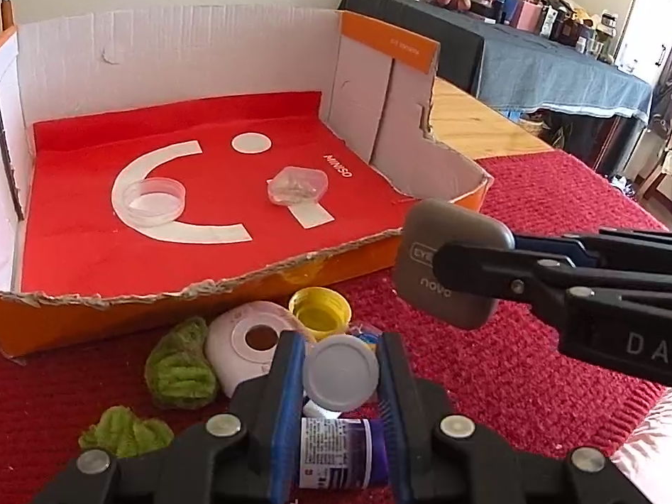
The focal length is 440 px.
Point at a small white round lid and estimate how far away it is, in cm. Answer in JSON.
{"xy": [342, 369], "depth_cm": 11.3}
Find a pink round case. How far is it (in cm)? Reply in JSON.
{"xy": [246, 346], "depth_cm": 16.9}
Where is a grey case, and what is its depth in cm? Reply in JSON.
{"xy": [430, 302], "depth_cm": 18.3}
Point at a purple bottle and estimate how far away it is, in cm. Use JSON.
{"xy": [338, 451], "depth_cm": 13.9}
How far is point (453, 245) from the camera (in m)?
0.162
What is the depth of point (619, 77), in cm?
129.6
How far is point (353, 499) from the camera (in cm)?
14.6
